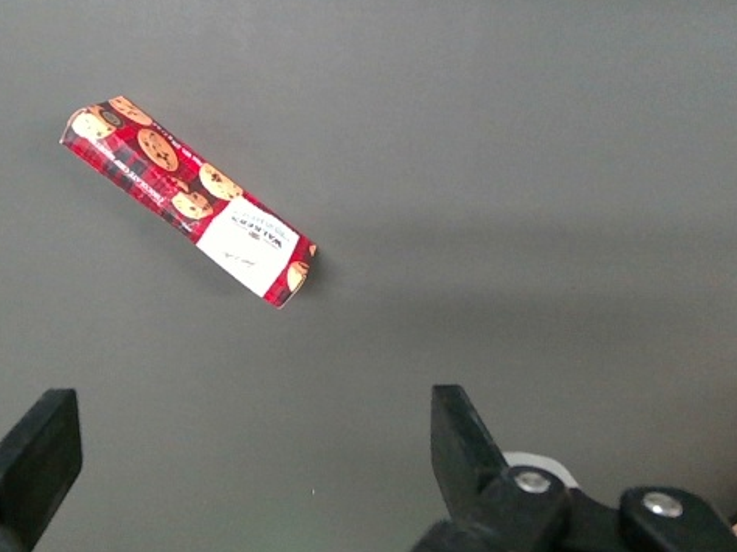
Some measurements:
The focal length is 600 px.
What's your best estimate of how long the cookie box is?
Approx. 24.7cm
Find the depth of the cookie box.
Approx. 50.6cm
